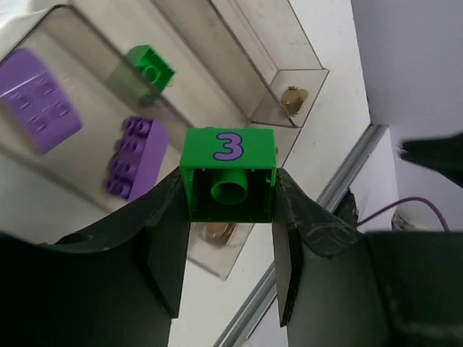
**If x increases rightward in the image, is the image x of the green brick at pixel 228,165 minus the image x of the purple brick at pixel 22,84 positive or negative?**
positive

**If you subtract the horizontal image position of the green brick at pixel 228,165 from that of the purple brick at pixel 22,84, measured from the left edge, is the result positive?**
no

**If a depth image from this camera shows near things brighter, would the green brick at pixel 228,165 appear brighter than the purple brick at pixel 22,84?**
yes

